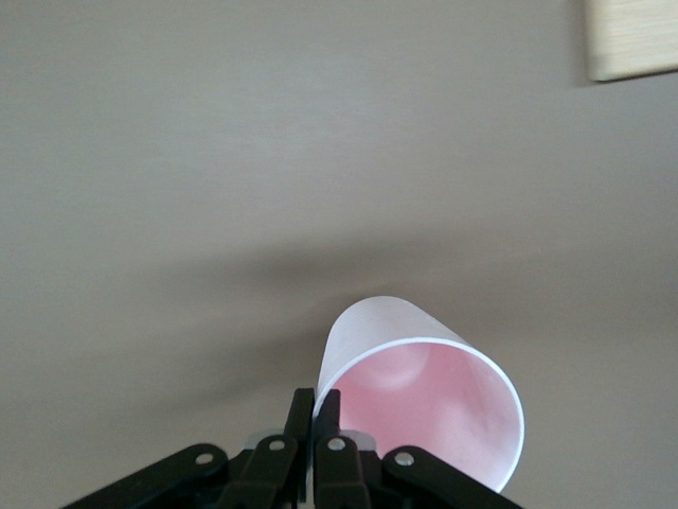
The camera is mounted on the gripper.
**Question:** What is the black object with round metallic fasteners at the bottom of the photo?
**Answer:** It is a two-fingered gripper.

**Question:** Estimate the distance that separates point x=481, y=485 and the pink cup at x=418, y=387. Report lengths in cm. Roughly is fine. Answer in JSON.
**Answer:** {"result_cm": 13}

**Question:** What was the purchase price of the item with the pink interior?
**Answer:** Cannot be determined from the photo.

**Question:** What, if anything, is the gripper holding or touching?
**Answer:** The gripper is grasping the rim of a cup that is pink on the inside.

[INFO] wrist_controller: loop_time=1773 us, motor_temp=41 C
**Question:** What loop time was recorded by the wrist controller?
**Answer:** The recorded loop time was 1773 us.

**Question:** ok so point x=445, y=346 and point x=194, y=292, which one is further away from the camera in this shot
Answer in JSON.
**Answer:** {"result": "point x=194, y=292"}

